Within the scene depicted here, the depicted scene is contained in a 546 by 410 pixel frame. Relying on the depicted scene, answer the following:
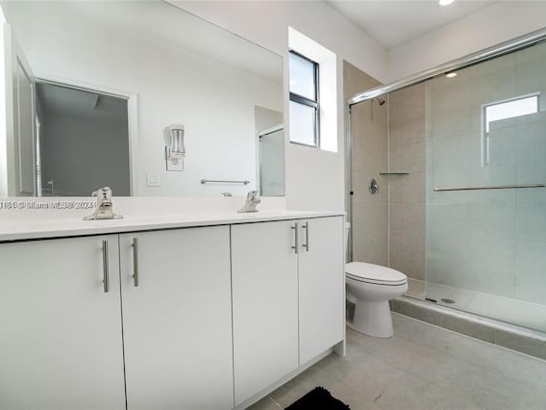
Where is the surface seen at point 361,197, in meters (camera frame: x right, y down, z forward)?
(0.91, -0.07, 2.49)

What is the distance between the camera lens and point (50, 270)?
70cm

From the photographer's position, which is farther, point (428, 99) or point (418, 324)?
point (428, 99)

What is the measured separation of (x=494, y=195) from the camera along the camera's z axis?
6.99 feet

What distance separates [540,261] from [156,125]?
2.90 m

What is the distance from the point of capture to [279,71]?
1.78 metres

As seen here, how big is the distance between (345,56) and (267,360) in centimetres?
248

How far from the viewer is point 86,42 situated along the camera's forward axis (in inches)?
44.3

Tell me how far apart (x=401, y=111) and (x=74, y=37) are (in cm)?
278

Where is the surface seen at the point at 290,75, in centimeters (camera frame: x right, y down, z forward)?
(16, -111, 213)

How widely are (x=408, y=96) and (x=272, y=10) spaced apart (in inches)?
66.5

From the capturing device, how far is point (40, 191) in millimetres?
1027

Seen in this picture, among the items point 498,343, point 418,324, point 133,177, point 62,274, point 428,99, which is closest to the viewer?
point 62,274

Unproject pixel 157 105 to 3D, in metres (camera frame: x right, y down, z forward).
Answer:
(-0.60, -0.51, 1.31)

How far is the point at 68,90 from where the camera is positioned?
43.0 inches

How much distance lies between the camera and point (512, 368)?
1374 millimetres

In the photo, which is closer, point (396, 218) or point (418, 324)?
point (418, 324)

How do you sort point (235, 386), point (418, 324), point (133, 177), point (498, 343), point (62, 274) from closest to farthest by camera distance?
point (62, 274) → point (235, 386) → point (133, 177) → point (498, 343) → point (418, 324)

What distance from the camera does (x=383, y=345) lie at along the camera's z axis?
165 centimetres

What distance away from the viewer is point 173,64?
1364mm

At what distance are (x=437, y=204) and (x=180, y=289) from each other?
2.48 m

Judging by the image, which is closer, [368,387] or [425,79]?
[368,387]

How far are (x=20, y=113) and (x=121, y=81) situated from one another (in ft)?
1.34
